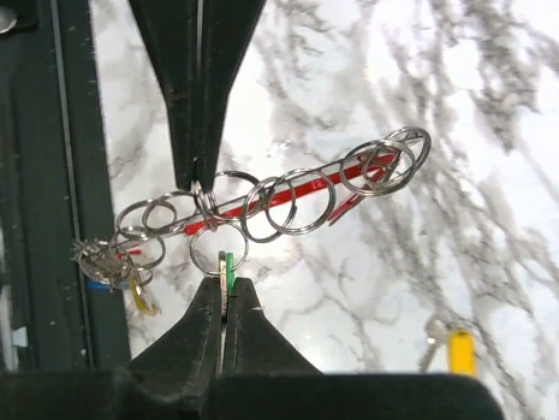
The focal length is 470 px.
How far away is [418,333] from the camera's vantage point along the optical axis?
0.42 m

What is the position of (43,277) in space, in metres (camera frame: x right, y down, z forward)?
(-0.206, 0.059, 0.397)

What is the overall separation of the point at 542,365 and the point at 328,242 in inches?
8.53

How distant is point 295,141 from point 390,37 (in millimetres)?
150

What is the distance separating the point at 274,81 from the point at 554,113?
0.28 m

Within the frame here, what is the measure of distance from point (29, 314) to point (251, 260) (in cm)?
19.7

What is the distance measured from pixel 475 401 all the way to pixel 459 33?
1.737 ft

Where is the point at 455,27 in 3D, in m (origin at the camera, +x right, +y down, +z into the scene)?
(0.178, -0.186, 0.497)

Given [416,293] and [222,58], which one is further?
[416,293]

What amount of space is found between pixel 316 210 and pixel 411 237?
91 millimetres

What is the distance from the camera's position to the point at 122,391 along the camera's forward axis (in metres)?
0.04

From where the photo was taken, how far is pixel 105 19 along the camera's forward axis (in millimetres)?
461

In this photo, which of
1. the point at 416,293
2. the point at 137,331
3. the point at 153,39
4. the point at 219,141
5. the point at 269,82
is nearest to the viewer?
the point at 153,39

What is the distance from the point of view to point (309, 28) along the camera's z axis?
18.90 inches

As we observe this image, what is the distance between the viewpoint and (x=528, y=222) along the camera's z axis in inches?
17.88

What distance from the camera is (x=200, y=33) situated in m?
0.12

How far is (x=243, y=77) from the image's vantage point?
0.46 meters

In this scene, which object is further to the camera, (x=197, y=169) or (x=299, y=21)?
(x=299, y=21)

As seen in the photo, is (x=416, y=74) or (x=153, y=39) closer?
(x=153, y=39)

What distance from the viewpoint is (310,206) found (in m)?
0.43

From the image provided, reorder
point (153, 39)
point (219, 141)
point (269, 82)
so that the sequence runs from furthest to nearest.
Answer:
1. point (269, 82)
2. point (219, 141)
3. point (153, 39)

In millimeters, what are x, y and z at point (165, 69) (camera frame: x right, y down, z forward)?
(-29, -35, 118)

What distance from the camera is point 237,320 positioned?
10.4 cm
